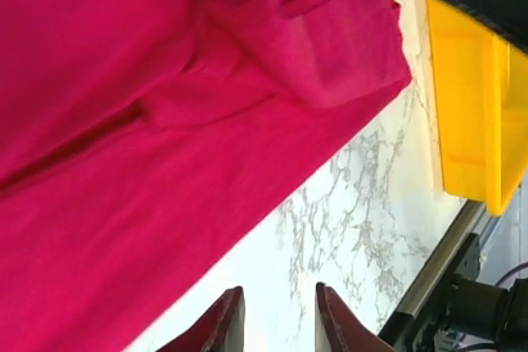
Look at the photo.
If a hook dragged the yellow tray seen at column 496, row 98 horizontally until it lined up with the picture's centre, would it move right or left?
Answer: left
After a top-bottom mirror of this image, would the part of the red cloth seen at column 96, row 98 sit in the left or right half?
Answer: left
